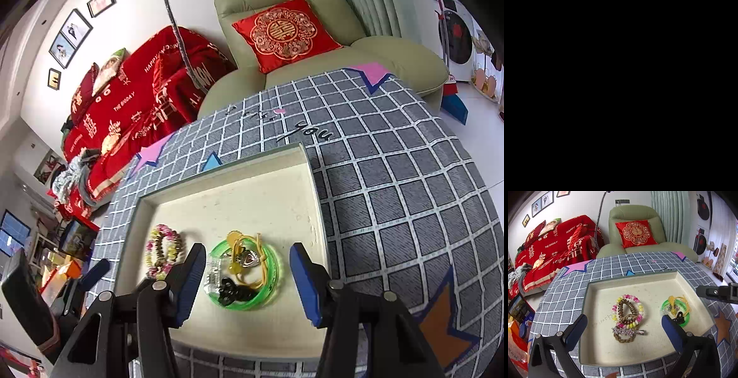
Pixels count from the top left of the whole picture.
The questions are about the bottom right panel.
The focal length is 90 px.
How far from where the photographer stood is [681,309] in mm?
183

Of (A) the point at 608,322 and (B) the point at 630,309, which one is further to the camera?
(B) the point at 630,309

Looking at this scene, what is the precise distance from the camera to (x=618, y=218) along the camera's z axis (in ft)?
2.922

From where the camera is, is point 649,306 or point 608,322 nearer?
point 608,322

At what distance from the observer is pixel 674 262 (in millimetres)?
371

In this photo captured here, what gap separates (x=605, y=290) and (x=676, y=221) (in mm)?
1222

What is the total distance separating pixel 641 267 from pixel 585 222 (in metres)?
1.342

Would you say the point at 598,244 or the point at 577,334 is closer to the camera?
the point at 577,334

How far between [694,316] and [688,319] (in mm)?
44

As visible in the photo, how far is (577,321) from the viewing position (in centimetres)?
8.3

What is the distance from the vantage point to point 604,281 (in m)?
0.244

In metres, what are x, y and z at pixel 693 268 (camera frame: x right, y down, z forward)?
(0.346, -0.104, 0.329)

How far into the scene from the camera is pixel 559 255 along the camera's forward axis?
2.860 ft

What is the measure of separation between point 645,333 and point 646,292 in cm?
11.3

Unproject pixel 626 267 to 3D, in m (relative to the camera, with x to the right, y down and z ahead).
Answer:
(0.009, -0.091, 0.349)

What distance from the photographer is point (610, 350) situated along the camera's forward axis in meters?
0.138

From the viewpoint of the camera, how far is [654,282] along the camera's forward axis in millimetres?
266
